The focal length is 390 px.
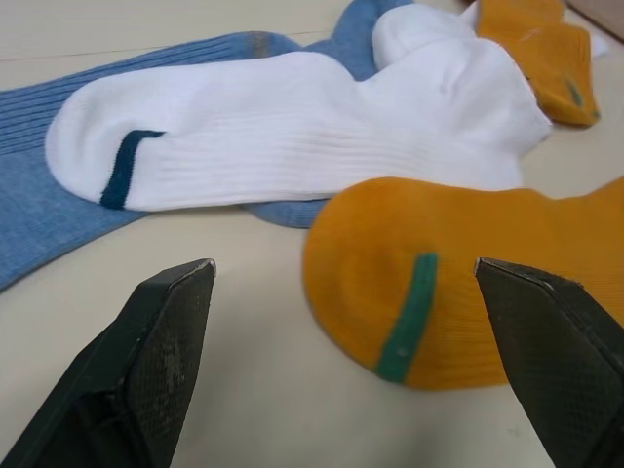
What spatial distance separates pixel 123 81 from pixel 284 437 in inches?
5.47

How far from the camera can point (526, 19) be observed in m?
0.275

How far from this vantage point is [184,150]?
13.4 centimetres

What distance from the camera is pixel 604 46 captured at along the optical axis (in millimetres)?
336

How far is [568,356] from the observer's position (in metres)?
0.066

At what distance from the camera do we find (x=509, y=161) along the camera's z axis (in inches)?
7.57

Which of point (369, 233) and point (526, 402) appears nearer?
point (526, 402)

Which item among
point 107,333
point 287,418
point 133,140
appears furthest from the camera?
point 133,140

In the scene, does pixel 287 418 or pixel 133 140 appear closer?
pixel 287 418

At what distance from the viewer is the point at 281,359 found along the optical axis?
4.67 inches

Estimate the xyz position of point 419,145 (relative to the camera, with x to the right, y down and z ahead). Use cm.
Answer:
(5.1, -4.0, 17.8)

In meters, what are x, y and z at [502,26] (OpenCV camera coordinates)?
(0.140, -0.148, 0.272)

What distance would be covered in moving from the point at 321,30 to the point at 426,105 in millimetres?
93

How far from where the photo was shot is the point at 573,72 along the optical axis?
0.257m

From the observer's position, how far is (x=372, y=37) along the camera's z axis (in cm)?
21.6

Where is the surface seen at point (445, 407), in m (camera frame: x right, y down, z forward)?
(0.042, 0.054, 0.118)

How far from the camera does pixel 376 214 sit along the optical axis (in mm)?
132

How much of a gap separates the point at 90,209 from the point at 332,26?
19.3 centimetres

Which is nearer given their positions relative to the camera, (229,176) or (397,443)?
(397,443)

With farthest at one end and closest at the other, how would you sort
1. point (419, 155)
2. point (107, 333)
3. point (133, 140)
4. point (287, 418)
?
point (419, 155), point (133, 140), point (287, 418), point (107, 333)

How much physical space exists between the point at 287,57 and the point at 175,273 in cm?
12.4

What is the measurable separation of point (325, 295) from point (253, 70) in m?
0.102

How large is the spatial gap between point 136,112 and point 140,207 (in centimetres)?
4.1
